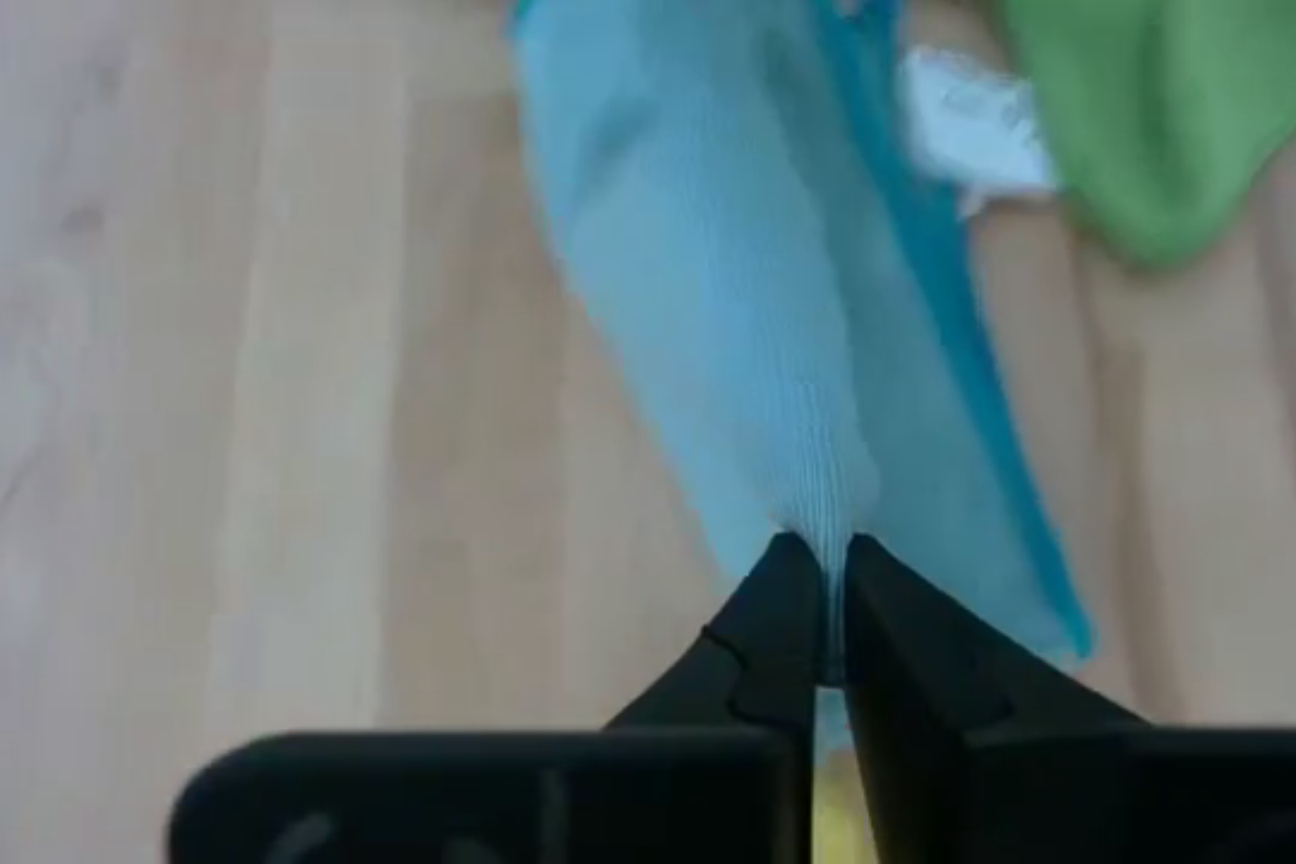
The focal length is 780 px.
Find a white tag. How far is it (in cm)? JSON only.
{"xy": [975, 140], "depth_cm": 21.2}
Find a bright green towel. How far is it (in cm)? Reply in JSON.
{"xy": [1177, 82], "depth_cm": 20.2}
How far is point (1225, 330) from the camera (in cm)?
19.9
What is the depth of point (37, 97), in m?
0.235
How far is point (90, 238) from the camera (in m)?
0.224
